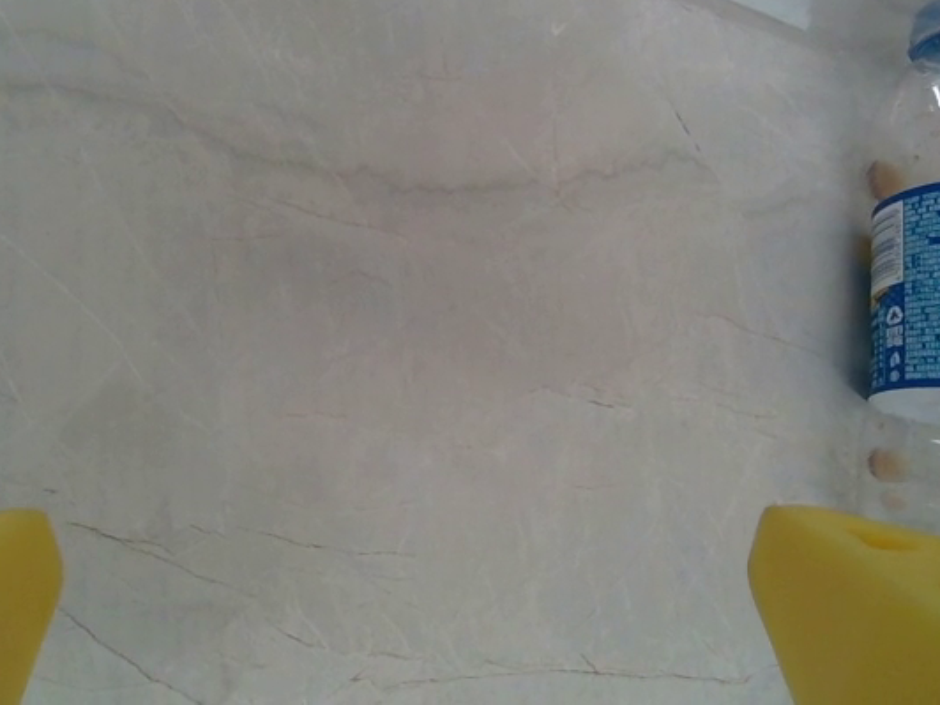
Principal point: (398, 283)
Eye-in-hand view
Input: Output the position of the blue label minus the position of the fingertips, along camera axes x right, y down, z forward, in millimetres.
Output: (194, -56, 161)
